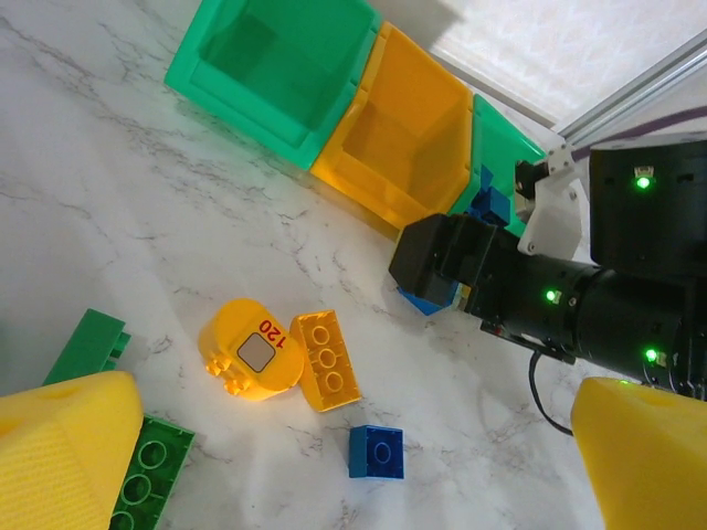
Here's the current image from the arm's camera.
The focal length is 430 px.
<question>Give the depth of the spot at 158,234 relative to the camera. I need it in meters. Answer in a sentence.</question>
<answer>From the viewpoint of this photo, the spot at 158,234 is 0.282 m away.</answer>
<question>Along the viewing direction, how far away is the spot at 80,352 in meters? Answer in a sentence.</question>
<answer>The spot at 80,352 sits 0.204 m from the camera.</answer>
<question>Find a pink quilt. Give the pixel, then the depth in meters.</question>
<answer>I can't find the pink quilt in this picture.</answer>
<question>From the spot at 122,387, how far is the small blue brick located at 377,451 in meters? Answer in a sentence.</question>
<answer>The Euclidean distance from the spot at 122,387 to the small blue brick located at 377,451 measures 0.233 m.</answer>
